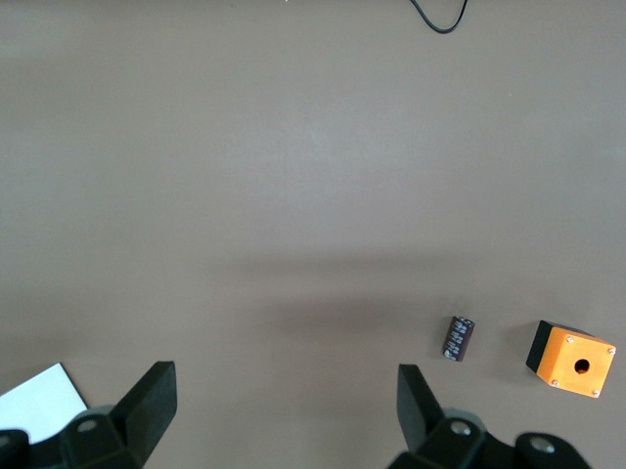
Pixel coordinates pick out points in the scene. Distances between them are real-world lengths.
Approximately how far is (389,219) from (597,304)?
0.345 m

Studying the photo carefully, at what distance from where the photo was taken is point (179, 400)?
0.614 meters

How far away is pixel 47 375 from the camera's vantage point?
58.9 centimetres

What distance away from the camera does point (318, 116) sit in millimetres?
560

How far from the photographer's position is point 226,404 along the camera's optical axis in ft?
2.007

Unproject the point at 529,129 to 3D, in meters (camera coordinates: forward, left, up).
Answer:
(0.551, -0.314, 0.157)

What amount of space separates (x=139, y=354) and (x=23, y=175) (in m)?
0.334

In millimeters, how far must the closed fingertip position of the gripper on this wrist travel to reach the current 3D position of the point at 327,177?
432

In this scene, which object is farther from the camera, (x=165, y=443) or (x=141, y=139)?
(x=165, y=443)

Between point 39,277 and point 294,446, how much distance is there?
1.624 feet

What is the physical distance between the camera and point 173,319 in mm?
600

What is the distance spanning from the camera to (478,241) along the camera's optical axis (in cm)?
57.1

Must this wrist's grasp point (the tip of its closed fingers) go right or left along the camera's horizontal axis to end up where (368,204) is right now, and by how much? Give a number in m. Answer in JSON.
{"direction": "right", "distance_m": 0.090}

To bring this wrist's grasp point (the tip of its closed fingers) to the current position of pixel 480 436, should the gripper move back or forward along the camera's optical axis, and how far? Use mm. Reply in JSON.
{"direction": "back", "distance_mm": 62}

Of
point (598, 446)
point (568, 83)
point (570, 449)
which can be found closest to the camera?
point (570, 449)

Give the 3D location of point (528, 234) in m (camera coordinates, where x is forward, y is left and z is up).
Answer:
(0.567, -0.321, 0.003)

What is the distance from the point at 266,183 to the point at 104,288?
0.311 metres

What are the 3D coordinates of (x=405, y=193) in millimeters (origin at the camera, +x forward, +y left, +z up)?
(567, -135, 63)

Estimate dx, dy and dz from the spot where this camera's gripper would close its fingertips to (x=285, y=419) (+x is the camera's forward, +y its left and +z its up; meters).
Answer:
(0.447, 0.038, -0.239)

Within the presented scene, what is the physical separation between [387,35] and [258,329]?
0.483 meters

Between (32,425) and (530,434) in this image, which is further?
(32,425)

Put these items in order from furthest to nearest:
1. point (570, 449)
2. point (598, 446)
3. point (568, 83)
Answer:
point (598, 446), point (568, 83), point (570, 449)

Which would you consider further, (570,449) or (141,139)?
(141,139)

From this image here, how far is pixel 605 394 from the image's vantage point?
0.589 metres

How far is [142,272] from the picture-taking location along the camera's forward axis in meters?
0.594

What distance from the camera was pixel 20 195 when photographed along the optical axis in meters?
0.589

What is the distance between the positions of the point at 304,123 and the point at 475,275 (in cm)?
34.6
